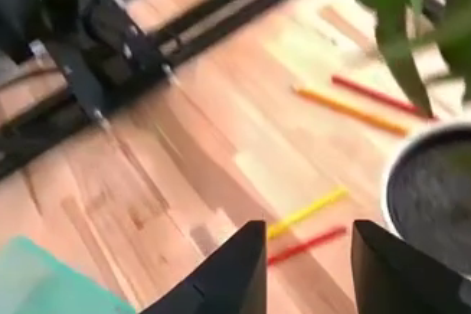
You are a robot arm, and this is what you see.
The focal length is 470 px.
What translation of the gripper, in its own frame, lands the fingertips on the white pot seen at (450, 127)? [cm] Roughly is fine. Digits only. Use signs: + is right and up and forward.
(13, -5, 26)
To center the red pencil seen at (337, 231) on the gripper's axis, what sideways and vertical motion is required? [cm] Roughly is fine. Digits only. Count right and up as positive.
(6, -18)
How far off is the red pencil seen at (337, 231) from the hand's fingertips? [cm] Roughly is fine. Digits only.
38
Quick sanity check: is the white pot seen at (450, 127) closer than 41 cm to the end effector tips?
yes
